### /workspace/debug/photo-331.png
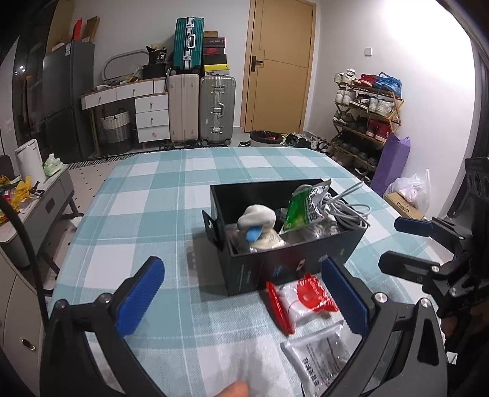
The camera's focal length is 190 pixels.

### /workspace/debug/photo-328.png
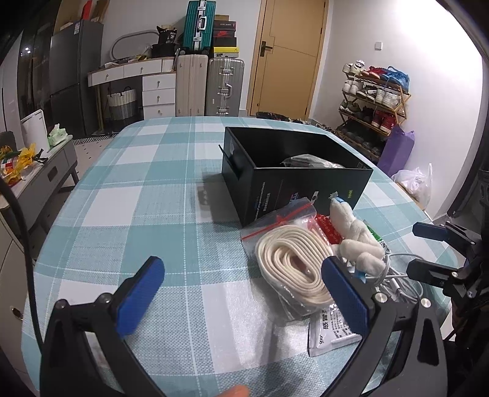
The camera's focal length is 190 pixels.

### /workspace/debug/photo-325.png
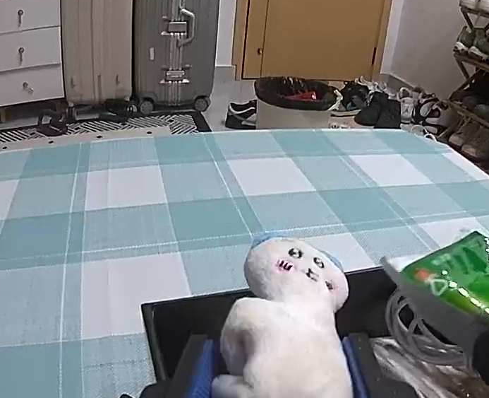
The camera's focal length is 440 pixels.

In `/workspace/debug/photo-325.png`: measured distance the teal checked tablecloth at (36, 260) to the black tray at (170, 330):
0.6 feet.
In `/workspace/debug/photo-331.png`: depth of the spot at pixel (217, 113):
5.5 feet.
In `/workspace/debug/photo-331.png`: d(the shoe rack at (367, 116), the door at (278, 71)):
4.3 feet.
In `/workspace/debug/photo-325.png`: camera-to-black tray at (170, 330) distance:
0.6 feet.
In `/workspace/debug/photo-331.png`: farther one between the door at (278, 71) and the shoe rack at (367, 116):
The door.
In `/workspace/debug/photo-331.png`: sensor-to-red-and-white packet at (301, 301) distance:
0.6 feet.
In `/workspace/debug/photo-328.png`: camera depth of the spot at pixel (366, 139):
4.5 feet.
